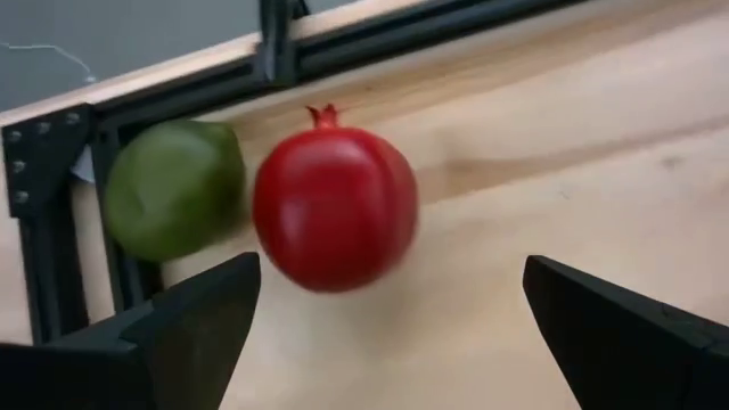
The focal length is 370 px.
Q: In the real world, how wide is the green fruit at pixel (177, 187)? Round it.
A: 8 cm or so.
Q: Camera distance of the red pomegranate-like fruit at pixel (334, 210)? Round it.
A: It's roughly 16 cm from the lens.
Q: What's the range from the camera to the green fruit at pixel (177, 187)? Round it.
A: It's 19 cm away.
